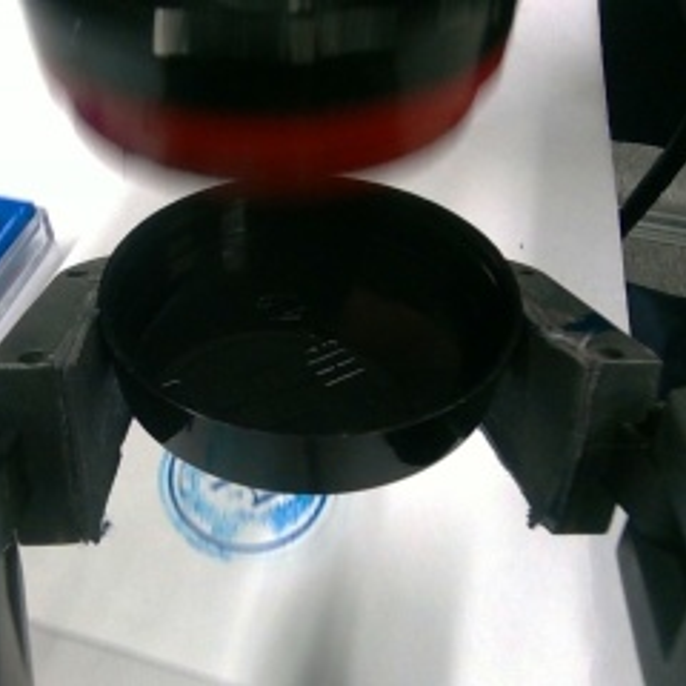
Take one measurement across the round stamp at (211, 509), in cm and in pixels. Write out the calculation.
Physical span ≈ 3.6 cm
Opposite edges: (161, 496), (305, 535)
Span in the image = sqrt((305 - 161)^2 + (535 - 496)^2) = 149 px
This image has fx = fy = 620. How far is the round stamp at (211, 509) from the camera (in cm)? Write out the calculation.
Depth = focal length * physical span / span in the image = 620 * 3.6 / 149 = 15.0 cm
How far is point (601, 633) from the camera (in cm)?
13.2
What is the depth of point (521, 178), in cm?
22.7
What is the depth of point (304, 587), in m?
0.138
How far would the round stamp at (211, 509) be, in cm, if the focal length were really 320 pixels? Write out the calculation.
Depth = focal length * physical span / span in the image = 320 * 3.6 / 149 = 7.7 cm
